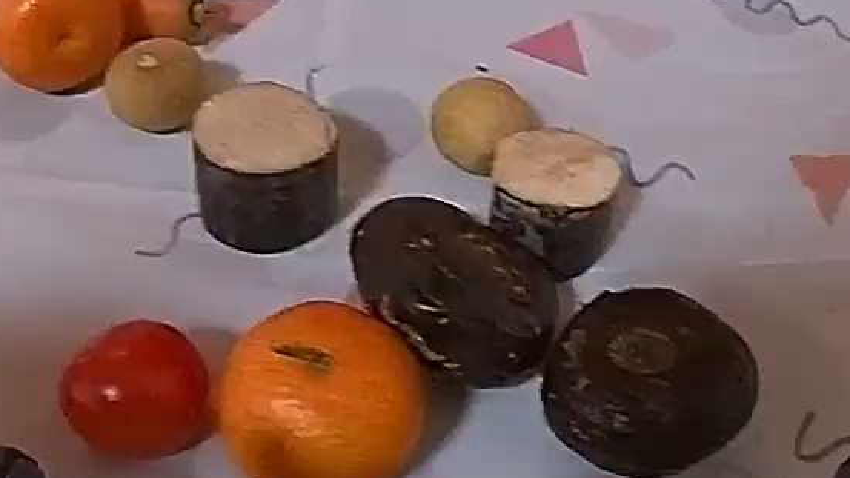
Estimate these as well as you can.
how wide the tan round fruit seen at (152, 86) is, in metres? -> Edge to edge, the tan round fruit seen at (152, 86) spans 0.028 metres.
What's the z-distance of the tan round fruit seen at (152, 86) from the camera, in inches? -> The camera sees the tan round fruit seen at (152, 86) at a depth of 9.7 inches.
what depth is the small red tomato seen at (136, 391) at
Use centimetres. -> The small red tomato seen at (136, 391) appears at a camera distance of 17.5 centimetres.
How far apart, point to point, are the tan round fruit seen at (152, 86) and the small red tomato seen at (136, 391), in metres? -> Taking depth into account, the tan round fruit seen at (152, 86) and the small red tomato seen at (136, 391) are 0.099 metres apart.
